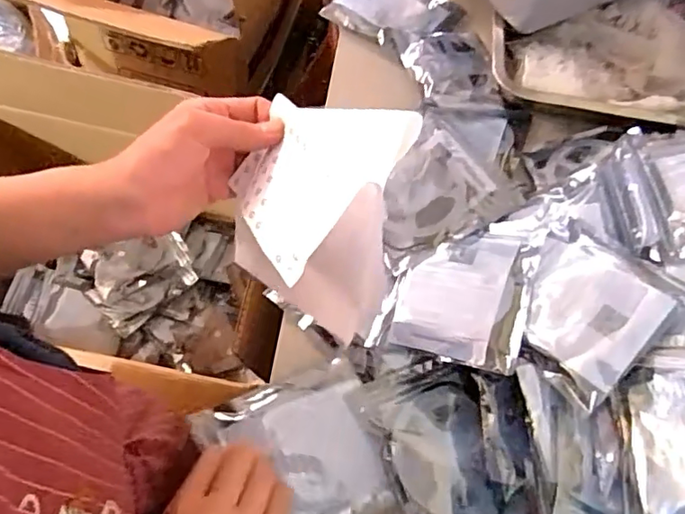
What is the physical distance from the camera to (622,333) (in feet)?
1.447

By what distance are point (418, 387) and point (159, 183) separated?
0.940 ft

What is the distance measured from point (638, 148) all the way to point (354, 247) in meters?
0.309

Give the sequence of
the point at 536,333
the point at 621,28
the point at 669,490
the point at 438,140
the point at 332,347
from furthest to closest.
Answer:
the point at 621,28 → the point at 438,140 → the point at 332,347 → the point at 536,333 → the point at 669,490

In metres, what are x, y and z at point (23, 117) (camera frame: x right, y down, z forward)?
(-0.453, -0.200, 0.777)

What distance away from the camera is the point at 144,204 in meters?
0.359

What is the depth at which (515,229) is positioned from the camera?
53.5cm

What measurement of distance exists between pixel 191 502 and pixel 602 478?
0.942ft

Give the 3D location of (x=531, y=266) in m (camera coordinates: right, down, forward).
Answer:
(0.164, 0.006, 0.504)

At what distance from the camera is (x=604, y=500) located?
417 mm

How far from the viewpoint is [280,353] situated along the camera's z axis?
0.522 m

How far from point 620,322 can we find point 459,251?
0.486 ft

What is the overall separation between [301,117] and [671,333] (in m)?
0.318

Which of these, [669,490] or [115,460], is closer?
[115,460]

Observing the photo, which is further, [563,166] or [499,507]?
[563,166]

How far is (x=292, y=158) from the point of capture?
1.222 ft

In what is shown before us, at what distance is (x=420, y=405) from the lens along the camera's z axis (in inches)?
19.90

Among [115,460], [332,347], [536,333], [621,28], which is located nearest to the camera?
[115,460]

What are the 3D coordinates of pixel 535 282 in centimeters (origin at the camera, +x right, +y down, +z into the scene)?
(16.2, 1.9, 48.9)

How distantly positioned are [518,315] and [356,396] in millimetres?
151

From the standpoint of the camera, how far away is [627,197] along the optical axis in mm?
503

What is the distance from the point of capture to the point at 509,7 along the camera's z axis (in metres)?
0.748

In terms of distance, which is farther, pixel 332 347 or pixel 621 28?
pixel 621 28
